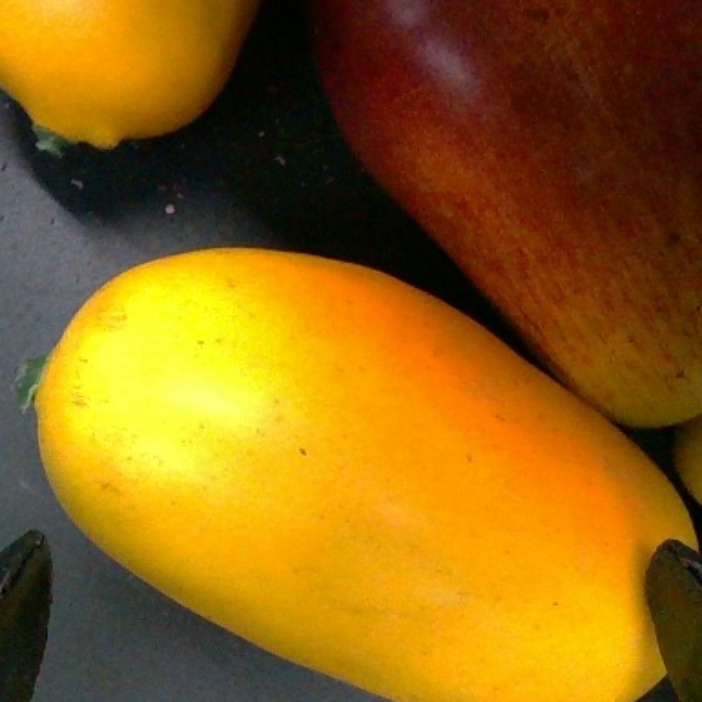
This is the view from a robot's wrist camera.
Question: Could you work out the full three-part move from my fingertips to the yellow fruit at x=97, y=30? A rough figure will do. Spell it out.
Answer: left: three centimetres; up: six centimetres; forward: three centimetres

Question: Could you work out the full three-part move from my fingertips to the dark red fruit at x=582, y=159? A rough figure will do. Spell it out.
Answer: right: three centimetres; up: five centimetres; forward: two centimetres

Question: Are my fingertips within 3 centimetres of the mango?
Answer: yep

